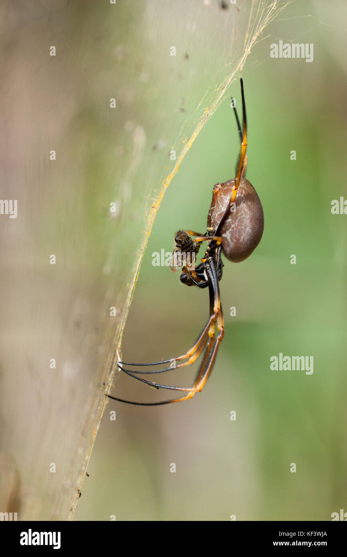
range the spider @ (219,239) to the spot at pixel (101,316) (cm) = 2.7
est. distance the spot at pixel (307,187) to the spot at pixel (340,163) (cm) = 0.9
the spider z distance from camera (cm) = 9.7
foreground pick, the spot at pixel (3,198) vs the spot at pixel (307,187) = spot at pixel (3,198)
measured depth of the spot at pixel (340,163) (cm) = 12.2
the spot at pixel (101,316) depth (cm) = 8.1
